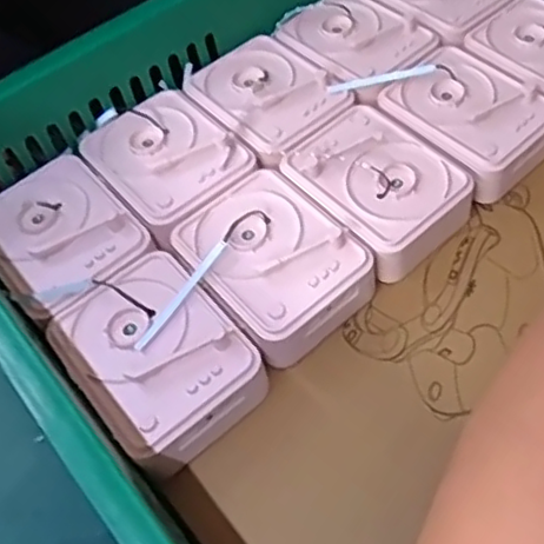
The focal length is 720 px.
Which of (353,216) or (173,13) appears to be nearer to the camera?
(353,216)

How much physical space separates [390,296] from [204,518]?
190 mm

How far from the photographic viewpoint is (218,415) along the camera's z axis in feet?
1.50

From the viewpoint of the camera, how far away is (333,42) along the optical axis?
2.016 feet

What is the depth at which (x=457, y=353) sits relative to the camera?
1.592ft

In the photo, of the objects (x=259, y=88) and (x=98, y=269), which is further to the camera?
(x=259, y=88)

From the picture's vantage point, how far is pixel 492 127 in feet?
1.75

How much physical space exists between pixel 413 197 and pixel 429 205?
0.01 metres

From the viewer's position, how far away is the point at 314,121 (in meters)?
0.56

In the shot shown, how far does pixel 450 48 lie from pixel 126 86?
27.3 centimetres

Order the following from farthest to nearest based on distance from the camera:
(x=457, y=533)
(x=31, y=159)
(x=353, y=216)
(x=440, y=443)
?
(x=31, y=159) > (x=353, y=216) > (x=440, y=443) > (x=457, y=533)

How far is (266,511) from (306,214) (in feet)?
0.65

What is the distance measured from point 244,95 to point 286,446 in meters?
0.28

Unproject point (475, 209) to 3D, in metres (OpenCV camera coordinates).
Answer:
(0.158, -0.049, 0.548)

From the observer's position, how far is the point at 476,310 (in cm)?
50.0

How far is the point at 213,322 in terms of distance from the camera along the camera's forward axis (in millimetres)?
468

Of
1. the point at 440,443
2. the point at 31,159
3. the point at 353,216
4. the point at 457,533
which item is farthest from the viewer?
the point at 31,159

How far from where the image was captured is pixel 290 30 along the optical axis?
62.9 centimetres

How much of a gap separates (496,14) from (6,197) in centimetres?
43.3

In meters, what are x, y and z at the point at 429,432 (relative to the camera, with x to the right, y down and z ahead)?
(0.100, 0.101, 0.459)

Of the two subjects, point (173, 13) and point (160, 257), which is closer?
point (160, 257)

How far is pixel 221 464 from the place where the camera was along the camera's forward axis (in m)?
0.47

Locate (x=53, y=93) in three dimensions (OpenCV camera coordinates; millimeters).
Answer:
(-164, -136, 556)
